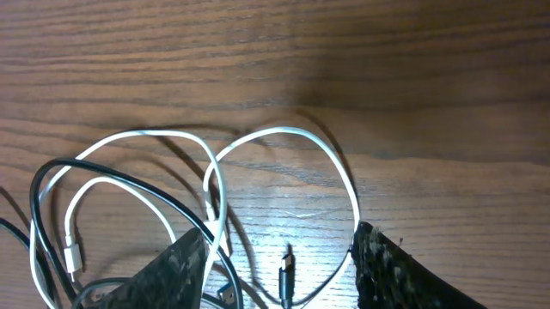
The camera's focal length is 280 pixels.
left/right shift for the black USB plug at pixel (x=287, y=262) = right by 1cm
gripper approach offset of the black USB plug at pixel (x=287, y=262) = 5cm
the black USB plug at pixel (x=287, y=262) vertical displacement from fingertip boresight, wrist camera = down by 6cm
